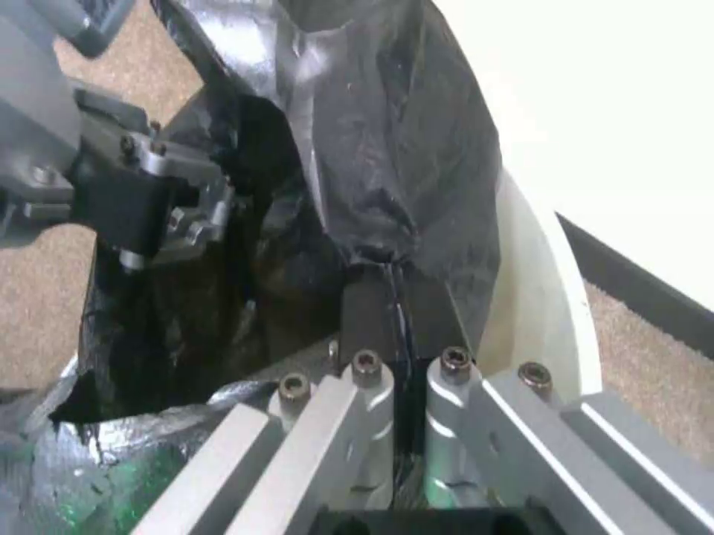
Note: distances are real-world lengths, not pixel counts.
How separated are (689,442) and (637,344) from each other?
0.356ft

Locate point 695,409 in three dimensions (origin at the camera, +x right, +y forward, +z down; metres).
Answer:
(0.469, 0.497, 0.150)

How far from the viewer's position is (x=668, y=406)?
1.622ft

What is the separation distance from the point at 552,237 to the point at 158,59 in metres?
0.62

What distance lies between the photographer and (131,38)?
1.947ft

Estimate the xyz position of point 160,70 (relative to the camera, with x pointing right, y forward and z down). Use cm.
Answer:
(-32.0, 57.9, -23.9)

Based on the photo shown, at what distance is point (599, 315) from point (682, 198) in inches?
5.99

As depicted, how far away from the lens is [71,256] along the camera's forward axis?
466mm

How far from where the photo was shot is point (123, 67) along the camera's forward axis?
0.57 meters

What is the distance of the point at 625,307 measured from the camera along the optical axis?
1.748 ft

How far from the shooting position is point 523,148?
491 millimetres

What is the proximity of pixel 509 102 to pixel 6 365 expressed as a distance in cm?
65.8

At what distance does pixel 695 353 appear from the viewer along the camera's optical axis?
0.52 meters

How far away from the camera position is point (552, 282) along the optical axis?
22.4cm

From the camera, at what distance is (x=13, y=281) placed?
17.67 inches

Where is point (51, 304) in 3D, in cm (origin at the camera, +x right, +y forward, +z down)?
(-38.3, 44.6, 3.5)
